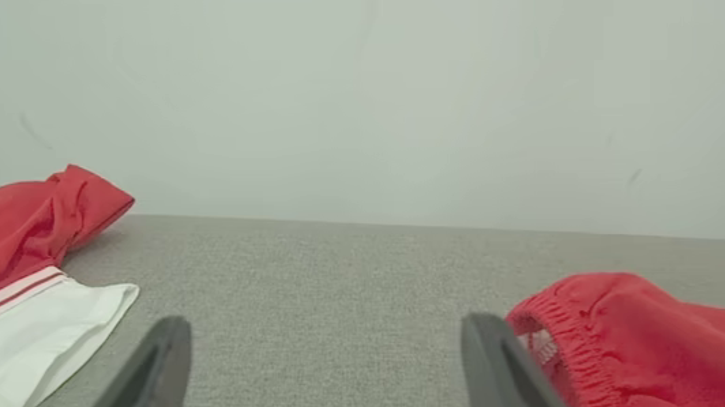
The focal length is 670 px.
- Estimate the real-world distance between the point at (724,252) and the point at (15,80).
Options: 61.0 cm | 107.2 cm
- 61.0 cm
- Tell me how far into the scene the point at (488,6) sits, measured from the camera.
Options: 6.1 cm | 61.3 cm | 13.2 cm | 28.5 cm
- 61.3 cm
- How far is the point at (571,320) to the point at (479,23)?
Options: 60.5 cm | 91.1 cm | 40.2 cm
- 40.2 cm
- Work out how far the point at (0,214) is from the camera's viewpoint.
Options: 58.6 cm | 86.5 cm | 39.7 cm
- 39.7 cm
- From where this photo was taken, how far away is the point at (15,80)?
Options: 31.7 cm | 62.0 cm
- 62.0 cm
- Of the point at (679,226) and the point at (571,320), which has the smaller depth?
Options: the point at (679,226) | the point at (571,320)
- the point at (571,320)
- how far away is the point at (724,252) from the camera in this shot
Options: 47.2 cm | 74.1 cm | 116.6 cm | 30.0 cm
- 47.2 cm
